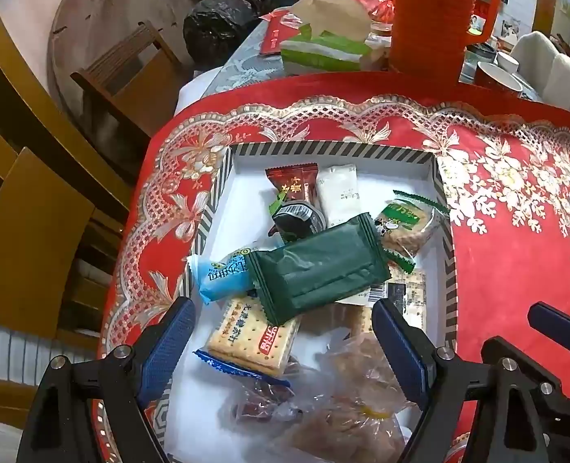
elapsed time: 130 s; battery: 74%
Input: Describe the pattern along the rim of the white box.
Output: The rim has dark and light diagonal stripes.
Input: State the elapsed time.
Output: 130 s
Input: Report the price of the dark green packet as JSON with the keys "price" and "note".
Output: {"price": null, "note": "can't tell from the photo"}
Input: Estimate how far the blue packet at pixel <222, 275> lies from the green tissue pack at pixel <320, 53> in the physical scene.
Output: About 35.7 cm apart.
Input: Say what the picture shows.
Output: A dark gripper reaches over a white box of assorted packaged items on a table with a red floral cloth, with a wooden chair off to the left and mugs in the background.
